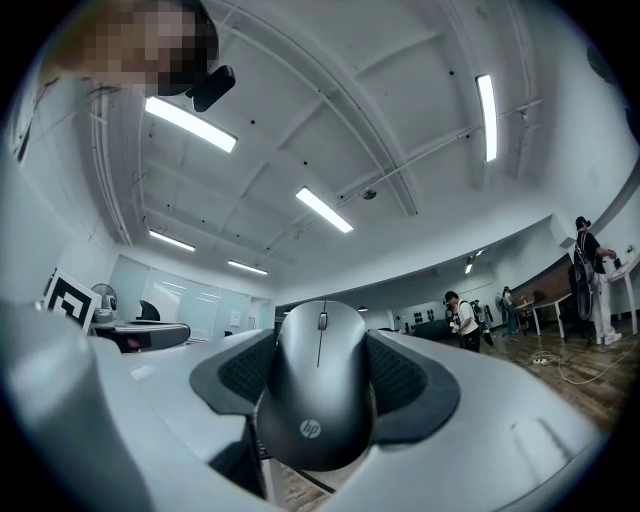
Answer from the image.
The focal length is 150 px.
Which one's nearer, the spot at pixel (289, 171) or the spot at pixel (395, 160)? Comparing the spot at pixel (289, 171) with the spot at pixel (395, 160), the nearer to the camera is the spot at pixel (395, 160).
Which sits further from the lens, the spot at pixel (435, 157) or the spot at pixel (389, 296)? Between the spot at pixel (389, 296) and the spot at pixel (435, 157), the greater distance from the camera belongs to the spot at pixel (389, 296).
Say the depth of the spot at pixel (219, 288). The range from the camera to the spot at pixel (219, 288) is 4.5 m.
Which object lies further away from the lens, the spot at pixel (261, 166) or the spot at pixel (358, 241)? For the spot at pixel (261, 166) versus the spot at pixel (358, 241), the deeper object is the spot at pixel (358, 241).
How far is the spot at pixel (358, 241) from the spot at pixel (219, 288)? As the crow flies, the spot at pixel (358, 241) to the spot at pixel (219, 288) is 4.7 m.
